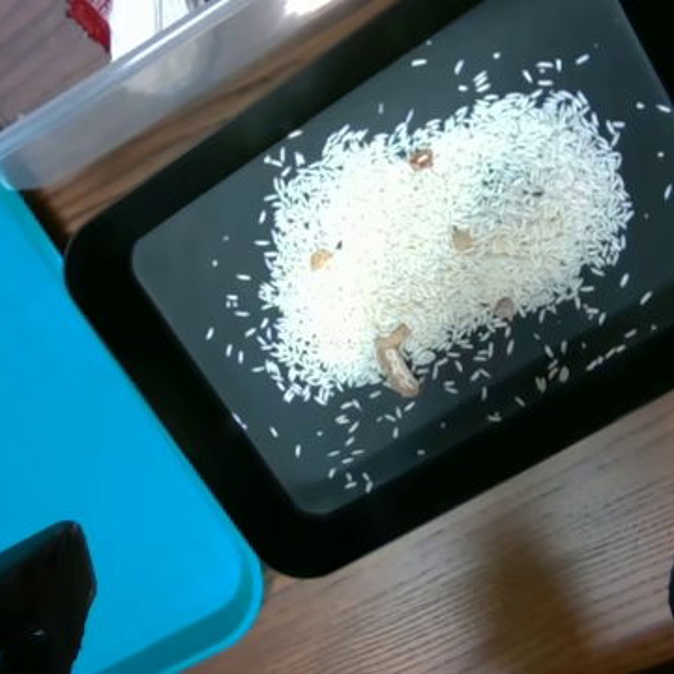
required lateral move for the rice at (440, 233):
right
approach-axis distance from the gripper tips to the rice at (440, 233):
20.2 cm
